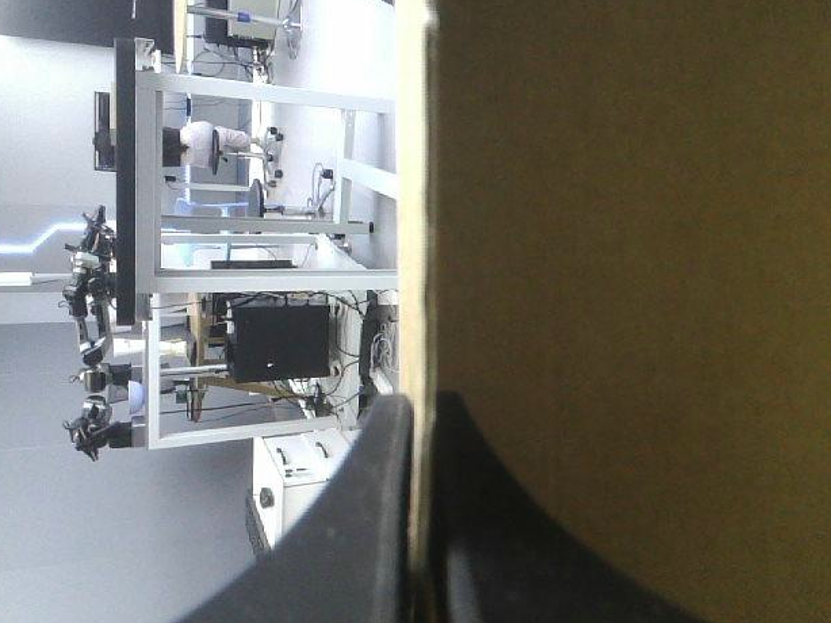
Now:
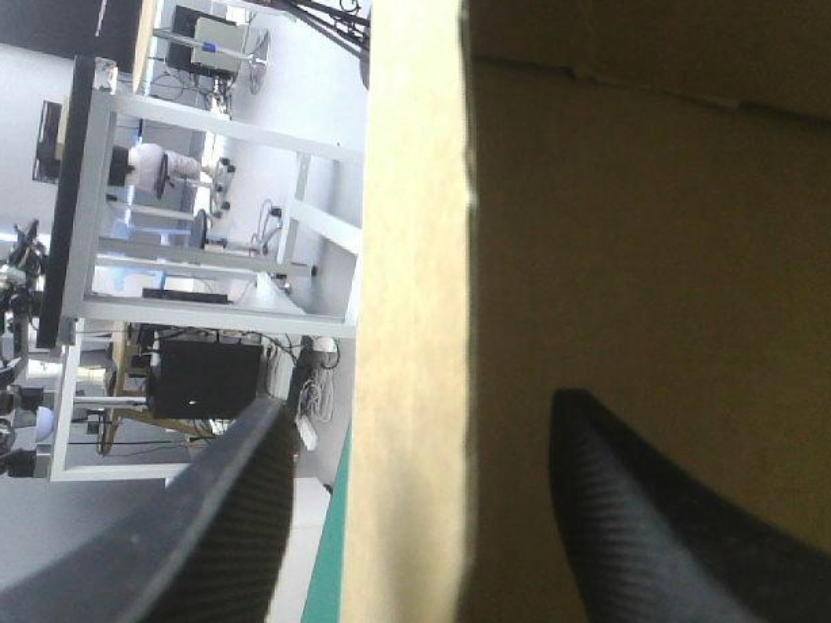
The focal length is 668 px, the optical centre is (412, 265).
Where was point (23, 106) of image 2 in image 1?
[77, 100]
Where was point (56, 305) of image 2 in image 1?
[129, 283]
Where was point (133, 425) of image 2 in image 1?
[218, 392]
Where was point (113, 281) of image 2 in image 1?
[181, 257]
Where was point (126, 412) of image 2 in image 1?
[210, 379]
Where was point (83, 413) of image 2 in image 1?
[170, 384]
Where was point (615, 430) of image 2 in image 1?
on the gripper
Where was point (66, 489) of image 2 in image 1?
[164, 455]
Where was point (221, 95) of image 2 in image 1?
[261, 65]
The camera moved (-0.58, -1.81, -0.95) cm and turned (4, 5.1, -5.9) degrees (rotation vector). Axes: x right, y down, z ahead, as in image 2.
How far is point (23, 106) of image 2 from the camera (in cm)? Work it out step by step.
In image 1: (77, 100)
Lens distortion: small
Corrected for the turn = (77, 100) rotated by (-4, -5.1, 5.9) degrees = (23, 104)
Disparity in y = 104 − 106 = -2 px, too small to triangulate
Depth by eye ≈ 409.9 cm
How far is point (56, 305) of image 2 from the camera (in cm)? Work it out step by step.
In image 1: (129, 283)
Lens distortion: small
Corrected for the turn = (129, 283) rotated by (-4, -5.1, 5.9) degrees = (52, 298)
Disparity in y = 298 − 305 = -7 px, too small to triangulate
Depth by eye ≈ 175.4 cm
